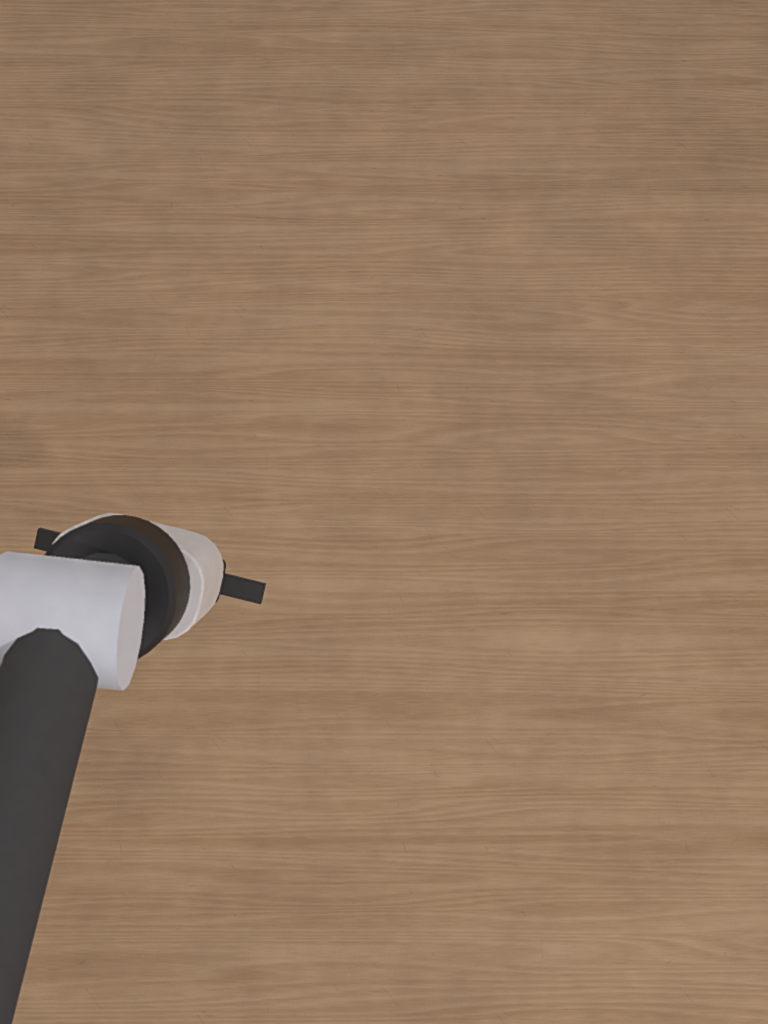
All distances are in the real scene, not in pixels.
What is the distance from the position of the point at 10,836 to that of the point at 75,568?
0.121 meters

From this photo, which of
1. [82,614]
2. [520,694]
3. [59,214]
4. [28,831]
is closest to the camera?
[28,831]

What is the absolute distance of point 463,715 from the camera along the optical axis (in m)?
1.055

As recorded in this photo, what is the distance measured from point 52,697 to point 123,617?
46 millimetres

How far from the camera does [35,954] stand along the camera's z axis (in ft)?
3.187

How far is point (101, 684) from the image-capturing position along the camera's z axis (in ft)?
2.294

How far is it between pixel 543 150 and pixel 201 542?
588 millimetres

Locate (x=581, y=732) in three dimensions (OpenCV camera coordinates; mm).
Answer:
(124, 139, 1050)

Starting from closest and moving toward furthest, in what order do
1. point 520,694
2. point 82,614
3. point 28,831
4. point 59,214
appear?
1. point 28,831
2. point 82,614
3. point 520,694
4. point 59,214

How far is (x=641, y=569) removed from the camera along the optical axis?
1.114 metres

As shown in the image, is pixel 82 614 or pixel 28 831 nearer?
pixel 28 831

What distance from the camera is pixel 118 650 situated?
2.256 ft

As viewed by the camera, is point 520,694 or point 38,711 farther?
point 520,694

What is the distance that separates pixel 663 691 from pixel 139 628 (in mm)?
447

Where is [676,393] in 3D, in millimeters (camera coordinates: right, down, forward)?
(209, -85, 1190)

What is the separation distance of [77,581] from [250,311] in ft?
1.844

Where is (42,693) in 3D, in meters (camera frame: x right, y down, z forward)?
(-0.136, 0.072, 0.666)

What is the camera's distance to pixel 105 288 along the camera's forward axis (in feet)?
4.046

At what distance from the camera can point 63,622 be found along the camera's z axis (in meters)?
0.684

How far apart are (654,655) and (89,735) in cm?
36.4

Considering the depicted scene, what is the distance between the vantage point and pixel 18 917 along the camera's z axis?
617 millimetres

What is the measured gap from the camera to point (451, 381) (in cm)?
119.3

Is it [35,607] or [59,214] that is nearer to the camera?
[35,607]
